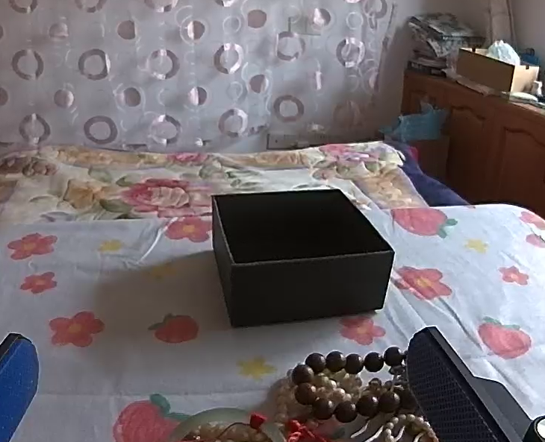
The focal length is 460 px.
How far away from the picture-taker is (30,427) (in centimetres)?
23.3

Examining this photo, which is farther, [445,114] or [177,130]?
[177,130]

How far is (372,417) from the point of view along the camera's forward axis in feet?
0.838

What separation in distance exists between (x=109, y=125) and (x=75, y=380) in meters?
1.981

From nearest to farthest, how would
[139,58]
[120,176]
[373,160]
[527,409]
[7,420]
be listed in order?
[7,420]
[527,409]
[120,176]
[373,160]
[139,58]

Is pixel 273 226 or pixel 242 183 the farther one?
pixel 242 183

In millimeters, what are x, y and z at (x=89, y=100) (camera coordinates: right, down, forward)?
(-854, -566, 1986)

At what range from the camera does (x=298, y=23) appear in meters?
2.075

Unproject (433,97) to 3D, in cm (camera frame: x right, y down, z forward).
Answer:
(80.0, -59.7, 210.6)

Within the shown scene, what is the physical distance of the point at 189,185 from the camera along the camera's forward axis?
1.288 meters

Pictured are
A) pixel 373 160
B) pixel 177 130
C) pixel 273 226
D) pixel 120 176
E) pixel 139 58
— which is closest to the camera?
pixel 273 226

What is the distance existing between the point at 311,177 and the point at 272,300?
3.575 feet

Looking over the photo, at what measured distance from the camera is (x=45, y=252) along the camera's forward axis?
16.58 inches

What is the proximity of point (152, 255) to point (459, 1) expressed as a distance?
96.66 inches

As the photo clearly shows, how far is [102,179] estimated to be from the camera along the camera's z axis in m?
1.266

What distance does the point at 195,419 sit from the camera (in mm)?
259

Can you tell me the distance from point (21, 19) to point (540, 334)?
2.204 metres

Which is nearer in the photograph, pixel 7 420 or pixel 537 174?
pixel 7 420

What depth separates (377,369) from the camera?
0.287 meters

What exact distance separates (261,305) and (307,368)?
0.245 ft

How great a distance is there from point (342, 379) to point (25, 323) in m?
0.244

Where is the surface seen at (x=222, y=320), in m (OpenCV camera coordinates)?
(-0.038, 0.078, 0.350)

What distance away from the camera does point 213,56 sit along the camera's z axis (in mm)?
2056
